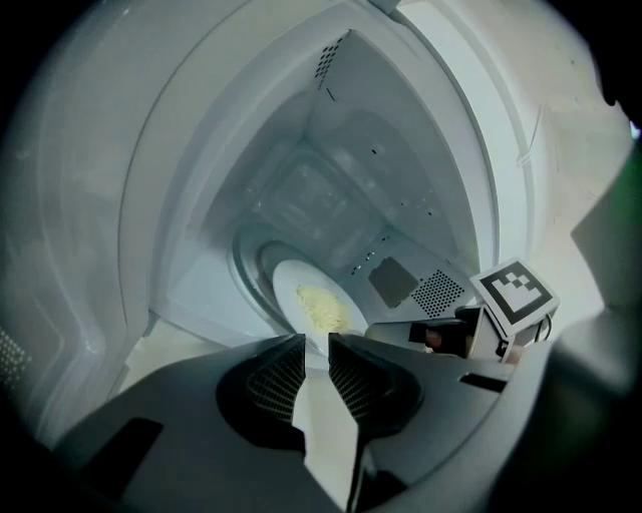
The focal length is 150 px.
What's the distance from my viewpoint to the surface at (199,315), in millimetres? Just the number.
93

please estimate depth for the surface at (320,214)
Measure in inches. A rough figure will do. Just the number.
13

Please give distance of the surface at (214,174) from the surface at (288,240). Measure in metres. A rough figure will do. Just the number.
0.24

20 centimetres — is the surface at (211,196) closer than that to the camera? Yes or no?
Yes

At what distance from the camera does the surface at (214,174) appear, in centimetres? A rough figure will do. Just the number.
6

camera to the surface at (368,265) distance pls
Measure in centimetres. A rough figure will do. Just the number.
35

